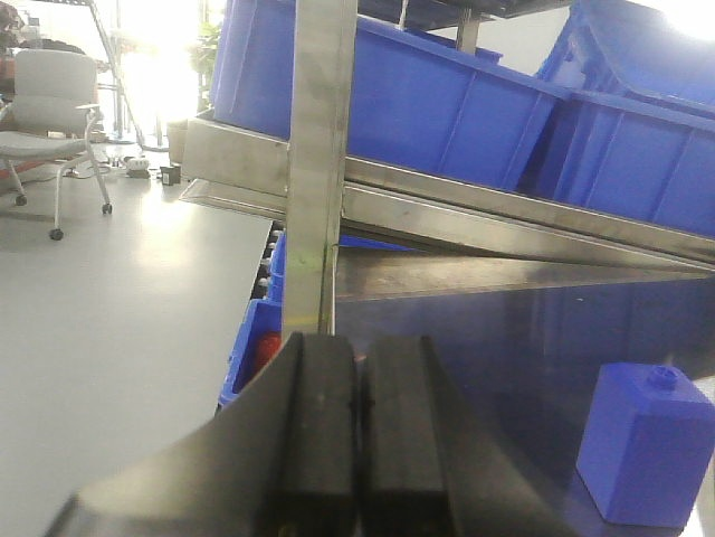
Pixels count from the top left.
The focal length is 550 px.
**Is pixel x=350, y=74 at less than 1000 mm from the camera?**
yep

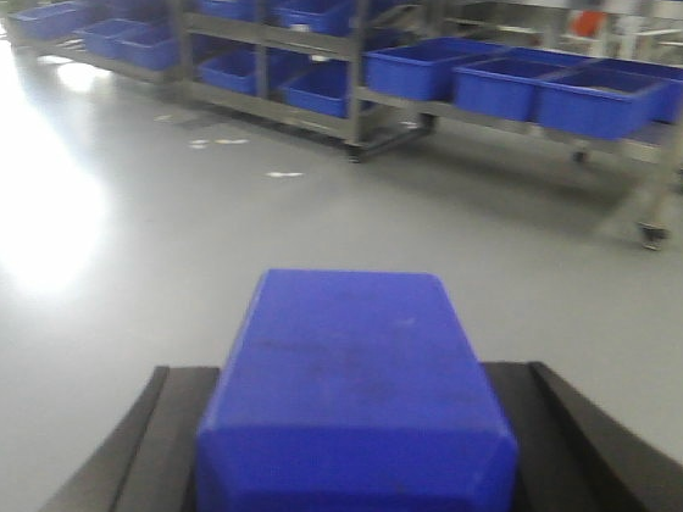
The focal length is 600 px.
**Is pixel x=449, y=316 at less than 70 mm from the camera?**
nope

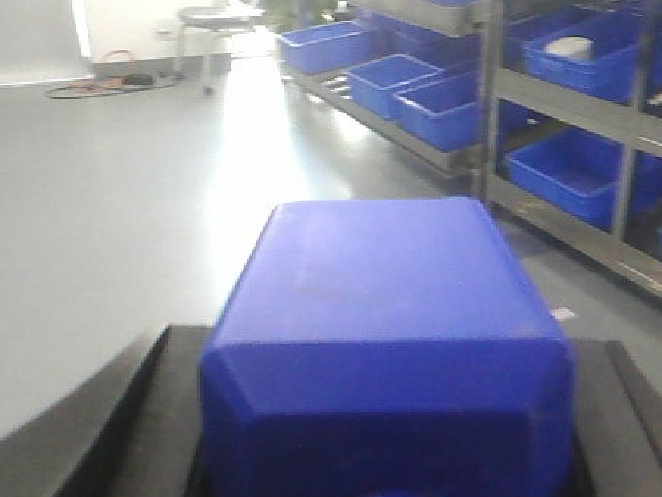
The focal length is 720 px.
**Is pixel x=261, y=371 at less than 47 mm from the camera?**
nope

